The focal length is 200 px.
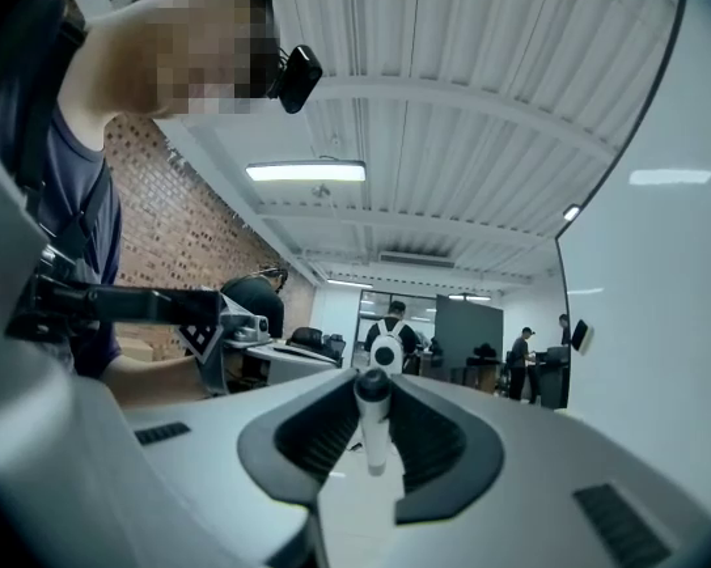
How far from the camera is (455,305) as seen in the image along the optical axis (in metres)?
1.90

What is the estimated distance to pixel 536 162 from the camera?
4.256 ft

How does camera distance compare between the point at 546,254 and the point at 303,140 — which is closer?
the point at 303,140

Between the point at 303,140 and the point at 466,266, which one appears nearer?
the point at 303,140

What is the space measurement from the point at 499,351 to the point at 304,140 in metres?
3.34

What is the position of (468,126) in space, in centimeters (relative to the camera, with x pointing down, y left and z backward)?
(-134.1, -93.6, -123.0)

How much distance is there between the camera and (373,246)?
153.18 inches

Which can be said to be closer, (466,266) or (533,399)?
(533,399)

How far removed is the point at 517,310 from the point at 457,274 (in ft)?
6.93

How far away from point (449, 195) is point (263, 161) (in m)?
2.30

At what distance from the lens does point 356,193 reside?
7.917ft

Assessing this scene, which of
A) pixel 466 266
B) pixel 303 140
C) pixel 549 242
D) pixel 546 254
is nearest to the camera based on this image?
pixel 303 140

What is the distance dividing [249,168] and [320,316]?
13.312ft

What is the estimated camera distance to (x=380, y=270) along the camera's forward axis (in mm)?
4665

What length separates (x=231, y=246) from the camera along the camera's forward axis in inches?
98.22

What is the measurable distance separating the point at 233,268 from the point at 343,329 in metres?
3.10

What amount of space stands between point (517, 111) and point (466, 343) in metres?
2.16

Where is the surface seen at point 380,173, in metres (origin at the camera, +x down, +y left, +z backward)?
(-1.241, -0.264, -2.014)

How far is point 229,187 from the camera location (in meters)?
2.21

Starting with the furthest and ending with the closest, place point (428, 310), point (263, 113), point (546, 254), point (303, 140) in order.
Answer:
point (428, 310), point (546, 254), point (303, 140), point (263, 113)

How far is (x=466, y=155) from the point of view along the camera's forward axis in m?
1.51

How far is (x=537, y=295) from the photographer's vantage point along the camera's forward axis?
3.54 meters

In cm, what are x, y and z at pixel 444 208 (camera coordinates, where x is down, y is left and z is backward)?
(-100.6, -118.2, -237.2)
